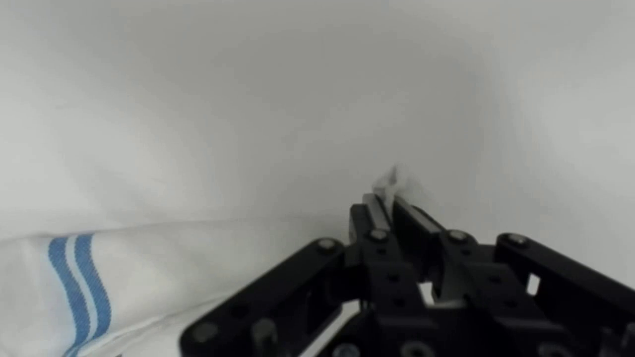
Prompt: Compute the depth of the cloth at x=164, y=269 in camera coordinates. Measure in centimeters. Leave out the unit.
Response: 24.1

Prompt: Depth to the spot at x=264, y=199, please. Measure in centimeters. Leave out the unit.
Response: 24.9

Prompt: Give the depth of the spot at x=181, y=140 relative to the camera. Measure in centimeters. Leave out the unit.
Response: 23.5

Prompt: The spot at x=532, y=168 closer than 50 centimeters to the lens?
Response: Yes

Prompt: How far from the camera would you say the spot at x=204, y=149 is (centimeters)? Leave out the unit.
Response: 23.8

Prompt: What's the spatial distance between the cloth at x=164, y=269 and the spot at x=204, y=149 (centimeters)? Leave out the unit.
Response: 8.4

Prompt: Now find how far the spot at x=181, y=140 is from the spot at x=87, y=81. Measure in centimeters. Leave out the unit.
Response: 6.5

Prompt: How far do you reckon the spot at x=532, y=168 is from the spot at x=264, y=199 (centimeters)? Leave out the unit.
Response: 19.0

